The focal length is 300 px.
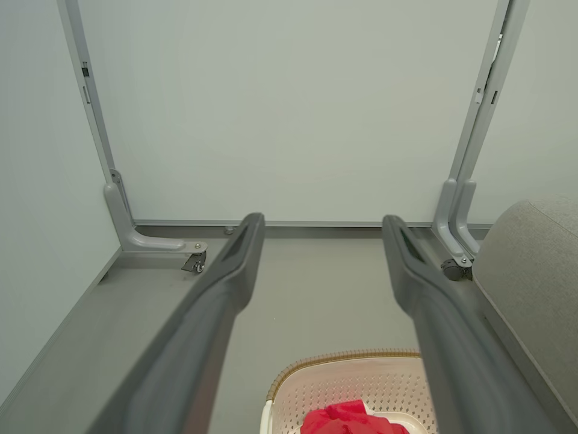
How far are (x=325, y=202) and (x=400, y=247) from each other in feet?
2.640

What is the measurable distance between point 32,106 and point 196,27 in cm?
35.7

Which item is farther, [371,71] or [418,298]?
[371,71]

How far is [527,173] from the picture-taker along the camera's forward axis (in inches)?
33.08

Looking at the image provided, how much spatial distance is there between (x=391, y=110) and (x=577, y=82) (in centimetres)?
52.6

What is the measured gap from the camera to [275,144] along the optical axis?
2.601 ft

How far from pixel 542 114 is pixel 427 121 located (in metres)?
0.338

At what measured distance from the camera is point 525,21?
0.636 metres

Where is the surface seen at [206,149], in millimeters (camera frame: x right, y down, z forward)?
(-214, -178, 795)

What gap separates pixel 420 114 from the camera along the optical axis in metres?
0.754

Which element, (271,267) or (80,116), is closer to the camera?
(80,116)

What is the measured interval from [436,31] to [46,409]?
112.2 cm

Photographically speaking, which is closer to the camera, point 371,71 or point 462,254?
point 371,71

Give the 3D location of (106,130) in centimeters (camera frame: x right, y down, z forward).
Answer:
(-45.7, -21.8, 76.4)

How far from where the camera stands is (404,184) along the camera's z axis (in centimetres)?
85.8

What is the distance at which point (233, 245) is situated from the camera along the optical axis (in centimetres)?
9.3

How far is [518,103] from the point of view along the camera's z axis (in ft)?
2.410

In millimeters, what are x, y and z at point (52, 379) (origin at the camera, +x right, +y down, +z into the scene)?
(-458, 315, 595)

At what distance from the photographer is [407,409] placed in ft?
1.648

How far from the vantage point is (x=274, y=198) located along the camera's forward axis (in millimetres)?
877

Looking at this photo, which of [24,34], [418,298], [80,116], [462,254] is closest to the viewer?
[418,298]

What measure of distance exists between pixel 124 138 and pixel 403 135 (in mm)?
735

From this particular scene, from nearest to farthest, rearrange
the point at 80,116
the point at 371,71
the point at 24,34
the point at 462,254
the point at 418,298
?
the point at 418,298
the point at 24,34
the point at 80,116
the point at 371,71
the point at 462,254
